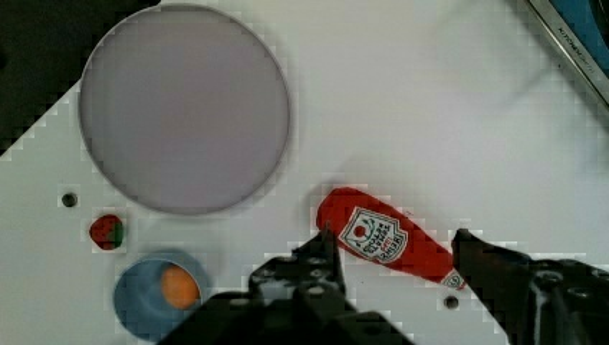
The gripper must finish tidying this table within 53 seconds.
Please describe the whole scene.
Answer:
A pale tabletop is seen from above, with a round grey plate, a small blue bowl holding an orange item, a red bottle-shaped object and a small red and green item on it. Black gripper fingers reach in from the bottom edge. A metal-edged object with a blue area shows in the top right corner.
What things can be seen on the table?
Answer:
Plate, bowl, orange item, red bottle-shaped object, small red and green item
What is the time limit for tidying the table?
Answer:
The time limit is 53 seconds.
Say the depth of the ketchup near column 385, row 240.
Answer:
50.4 centimetres
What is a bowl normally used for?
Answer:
A bowl is normally used for holding food or other small items.
